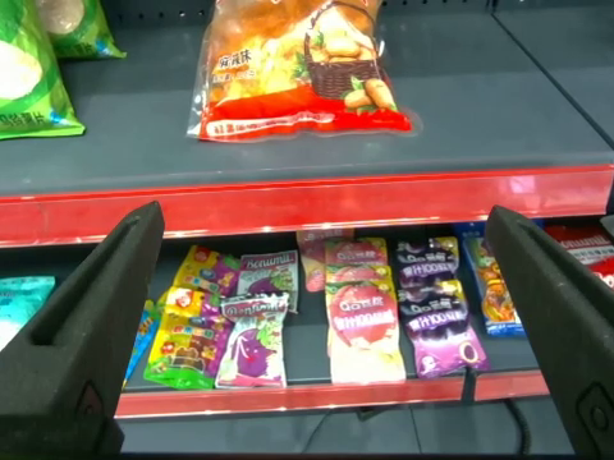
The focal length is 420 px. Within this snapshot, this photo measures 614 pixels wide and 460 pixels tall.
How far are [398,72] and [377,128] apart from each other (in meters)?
0.11

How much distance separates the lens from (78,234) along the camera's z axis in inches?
12.85

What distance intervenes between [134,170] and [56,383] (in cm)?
28.5

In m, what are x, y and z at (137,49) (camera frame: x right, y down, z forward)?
(-0.195, -0.208, 0.480)

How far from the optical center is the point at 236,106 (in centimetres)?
34.8

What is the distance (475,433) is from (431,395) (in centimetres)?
41.4

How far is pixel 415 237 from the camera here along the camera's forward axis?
2.628 feet

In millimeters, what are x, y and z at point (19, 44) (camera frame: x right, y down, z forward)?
(-237, -154, 342)

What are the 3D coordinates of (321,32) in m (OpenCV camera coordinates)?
(0.011, -0.155, 0.332)

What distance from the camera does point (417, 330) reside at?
0.68 m

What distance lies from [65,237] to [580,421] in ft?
1.14

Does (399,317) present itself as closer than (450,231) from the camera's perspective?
Yes

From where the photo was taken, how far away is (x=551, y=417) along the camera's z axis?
97.8 cm

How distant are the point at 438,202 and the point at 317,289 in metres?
0.42

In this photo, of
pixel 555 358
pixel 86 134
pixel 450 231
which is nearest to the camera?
pixel 555 358

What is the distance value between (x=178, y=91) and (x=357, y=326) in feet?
1.44

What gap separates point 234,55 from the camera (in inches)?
13.59

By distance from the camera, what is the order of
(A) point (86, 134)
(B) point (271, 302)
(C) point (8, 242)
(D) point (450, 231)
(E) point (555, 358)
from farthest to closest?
(D) point (450, 231) > (B) point (271, 302) > (A) point (86, 134) > (C) point (8, 242) > (E) point (555, 358)

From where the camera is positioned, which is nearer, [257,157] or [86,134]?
[257,157]

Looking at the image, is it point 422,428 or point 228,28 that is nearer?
point 228,28

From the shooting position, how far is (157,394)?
0.62 metres

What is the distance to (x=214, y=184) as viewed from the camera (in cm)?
31.9

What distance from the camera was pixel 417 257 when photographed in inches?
30.31
